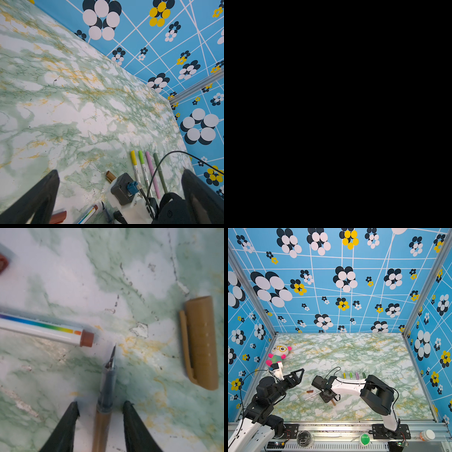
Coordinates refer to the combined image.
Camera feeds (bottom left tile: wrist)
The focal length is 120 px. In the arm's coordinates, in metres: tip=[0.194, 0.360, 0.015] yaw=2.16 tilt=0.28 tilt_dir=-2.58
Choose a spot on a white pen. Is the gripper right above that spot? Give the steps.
White pen: pixel (7, 320)
Spot straight below the gripper: (98, 408)
Gap right in the image ≈ -0.053 m
Gap up in the image ≈ 0.062 m
Image right, in the arm's axes = (cos(yaw), sin(yaw)) = (cos(2.16), sin(2.16)) = (-0.556, 0.831)
Image up, in the arm's axes = (-sin(yaw), cos(yaw)) = (-0.831, -0.556)
Move = gap right × image right + gap up × image up = -0.053 × (-0.556, 0.831) + 0.062 × (-0.831, -0.556) = (-0.022, -0.079) m
Goal = tip + move = (0.194, 0.360) + (-0.022, -0.079) = (0.172, 0.281) m
Length of the move = √((-0.022)² + (-0.079)²) = 0.082 m
Lined up (within 0.02 m)? 0.082 ≥ 0.02, so no
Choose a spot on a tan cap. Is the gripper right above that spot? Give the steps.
Tan cap: pixel (200, 342)
Spot straight below the gripper: (98, 408)
Gap right in the image ≈ 0.062 m
Gap up in the image ≈ 0.050 m
Image right, in the arm's axes = (cos(yaw), sin(yaw)) = (cos(2.16), sin(2.16)) = (-0.556, 0.831)
Image up, in the arm's axes = (-sin(yaw), cos(yaw)) = (-0.831, -0.556)
Move = gap right × image right + gap up × image up = 0.062 × (-0.556, 0.831) + 0.050 × (-0.831, -0.556) = (-0.076, 0.024) m
Goal = tip + move = (0.194, 0.360) + (-0.076, 0.024) = (0.118, 0.384) m
Length of the move = √((-0.076)² + 0.024²) = 0.080 m
Lined up (within 0.02 m)? 0.080 ≥ 0.02, so no
